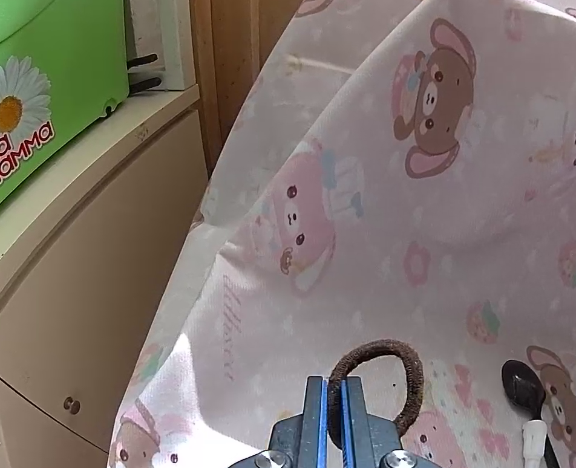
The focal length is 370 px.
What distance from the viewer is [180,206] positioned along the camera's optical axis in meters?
0.55

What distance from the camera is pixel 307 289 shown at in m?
0.23

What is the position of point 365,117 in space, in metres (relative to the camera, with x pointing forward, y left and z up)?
(0.200, -0.042, 0.067)

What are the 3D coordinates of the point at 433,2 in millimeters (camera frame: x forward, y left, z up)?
(177, -79, 141)

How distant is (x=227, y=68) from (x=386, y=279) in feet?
1.81

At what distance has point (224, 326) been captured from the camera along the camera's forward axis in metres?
0.20

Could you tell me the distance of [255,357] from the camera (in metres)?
0.20

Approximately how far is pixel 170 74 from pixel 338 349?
432 mm

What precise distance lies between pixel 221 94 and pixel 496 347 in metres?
0.63

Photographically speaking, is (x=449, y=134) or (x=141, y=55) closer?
(x=449, y=134)

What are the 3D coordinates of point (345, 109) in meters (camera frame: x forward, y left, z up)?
(0.198, -0.030, 0.070)

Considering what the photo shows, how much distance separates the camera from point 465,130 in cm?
19.9

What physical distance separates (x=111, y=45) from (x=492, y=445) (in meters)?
0.54

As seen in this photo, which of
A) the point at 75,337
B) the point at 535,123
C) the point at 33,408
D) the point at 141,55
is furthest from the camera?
the point at 141,55

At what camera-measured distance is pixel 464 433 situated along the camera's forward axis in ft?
0.56

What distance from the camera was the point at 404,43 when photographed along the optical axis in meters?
0.19

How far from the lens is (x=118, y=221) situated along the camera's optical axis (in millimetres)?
418

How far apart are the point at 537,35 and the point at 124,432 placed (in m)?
0.31

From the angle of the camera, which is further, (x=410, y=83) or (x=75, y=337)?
(x=75, y=337)

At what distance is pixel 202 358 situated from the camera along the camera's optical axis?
0.612 ft

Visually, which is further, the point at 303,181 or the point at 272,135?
the point at 272,135

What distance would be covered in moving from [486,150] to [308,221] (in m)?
0.11

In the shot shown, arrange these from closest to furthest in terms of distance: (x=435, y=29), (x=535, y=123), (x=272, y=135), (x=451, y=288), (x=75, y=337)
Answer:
(x=535, y=123) < (x=435, y=29) < (x=451, y=288) < (x=272, y=135) < (x=75, y=337)
